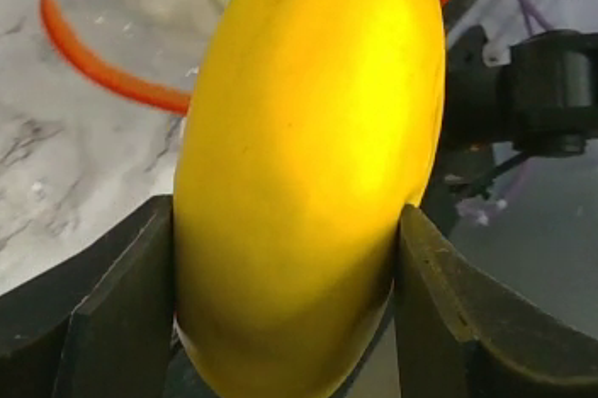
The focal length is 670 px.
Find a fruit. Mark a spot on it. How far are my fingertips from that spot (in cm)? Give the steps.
Where the fingertips would meet: pixel (281, 223), depth ≈ 14.9 cm
Fruit: pixel (306, 116), depth ≈ 12.2 cm
Forward = object depth - fingertip depth = 12.2 - 14.9 = -2.7 cm
Right of the fingertips ≈ 0.6 cm
Down from the fingertips ≈ -2.3 cm
Total distance = sqrt(forward^2 + right^2 + down^2) = sqrt((-2.7)^2 + 0.6^2 + (-2.3)^2) = 3.6 cm
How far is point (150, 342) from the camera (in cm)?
11.1
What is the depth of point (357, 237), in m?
0.12
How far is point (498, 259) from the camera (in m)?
0.62
